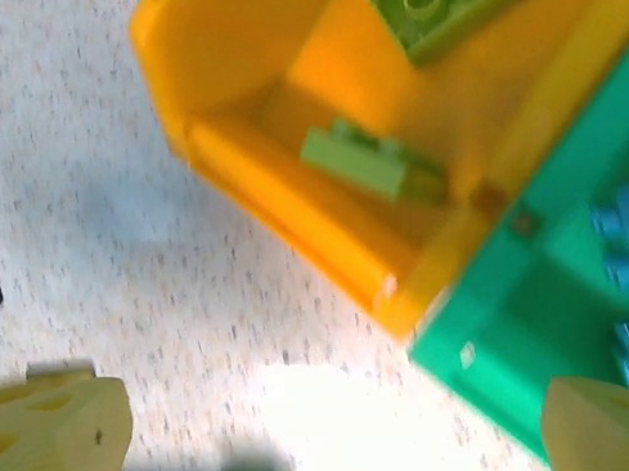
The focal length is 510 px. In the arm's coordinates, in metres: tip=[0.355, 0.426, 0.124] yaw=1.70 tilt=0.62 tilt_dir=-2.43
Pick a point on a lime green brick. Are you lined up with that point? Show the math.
Lime green brick: at (378, 165)
Where the gripper would land, going straight down: (409, 338)
Gap right in the picture ≈ -0.005 m
Gap up in the picture ≈ 0.050 m
Picture right, in the arm's axes = (cos(yaw), sin(yaw)) = (cos(1.70), sin(1.70)) = (-0.129, 0.992)
Picture up, in the arm's axes = (-sin(yaw), cos(yaw)) = (-0.992, -0.129)
Move = gap right × picture right + gap up × picture up = -0.005 × (-0.129, 0.992) + 0.050 × (-0.992, -0.129) = (-0.049, -0.011) m
New position = tip + move = (0.355, 0.426) + (-0.049, -0.011) = (0.306, 0.415) m
Distance to move = √((-0.049)² + (-0.011)²) = 0.050 m
Lined up (within 0.02 m)? 0.050 ≥ 0.02, so no
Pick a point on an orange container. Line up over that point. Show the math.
Orange container: at (261, 39)
Where the gripper would land, going straight down: (409, 338)
Gap right in the picture ≈ -0.058 m
Gap up in the picture ≈ 0.105 m
Picture right, in the arm's axes = (cos(yaw), sin(yaw)) = (cos(1.70), sin(1.70)) = (-0.129, 0.992)
Picture up, in the arm's axes = (-sin(yaw), cos(yaw)) = (-0.992, -0.129)
Move = gap right × picture right + gap up × picture up = -0.058 × (-0.129, 0.992) + 0.105 × (-0.992, -0.129) = (-0.097, -0.071) m
New position = tip + move = (0.355, 0.426) + (-0.097, -0.071) = (0.258, 0.355) m
Distance to move = √((-0.097)² + (-0.071)²) = 0.120 m
Lined up to begin with (within 0.02 m)? 0.120 ≥ 0.02, so no
